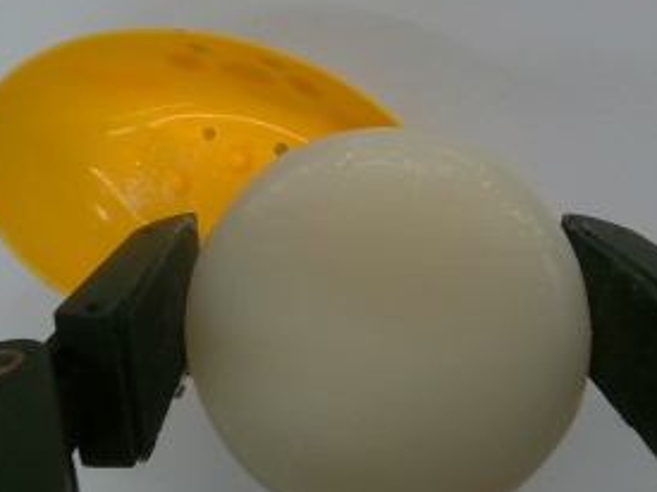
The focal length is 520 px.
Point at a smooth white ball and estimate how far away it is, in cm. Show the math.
Position in the image: (388, 321)
Edge pixels: (187, 317), (586, 317)
Size in the image = 586 - 187 = 399 px
Actual size ≈ 6.6 cm
Distance from the camera = focal length × actual size / size in the image = 520 × 6.6 / 399 = 8.6 cm
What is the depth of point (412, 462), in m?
0.082
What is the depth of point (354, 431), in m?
0.082
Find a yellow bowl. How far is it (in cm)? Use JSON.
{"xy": [134, 123], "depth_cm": 15.4}
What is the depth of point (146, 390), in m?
0.073
